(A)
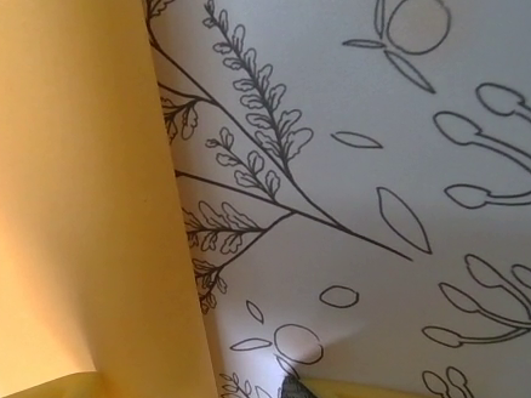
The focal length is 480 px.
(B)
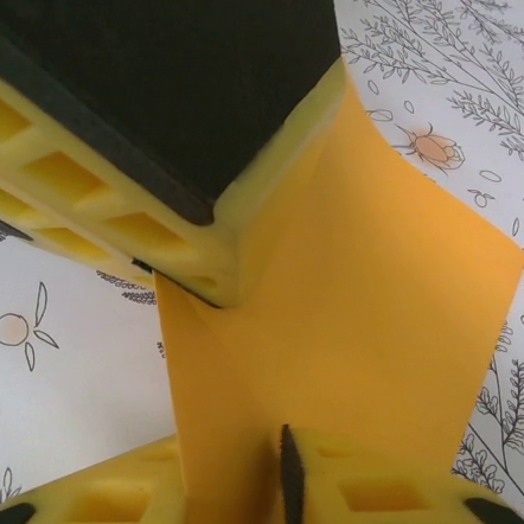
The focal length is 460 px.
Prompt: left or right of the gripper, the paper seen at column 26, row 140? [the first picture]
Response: left

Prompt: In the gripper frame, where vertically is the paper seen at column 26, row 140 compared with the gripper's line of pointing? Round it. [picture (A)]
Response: up by 2 in

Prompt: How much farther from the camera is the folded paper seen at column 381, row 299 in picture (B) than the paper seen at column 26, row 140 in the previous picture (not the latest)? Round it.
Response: 2 in

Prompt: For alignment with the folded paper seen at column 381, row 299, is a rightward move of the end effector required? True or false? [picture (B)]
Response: true

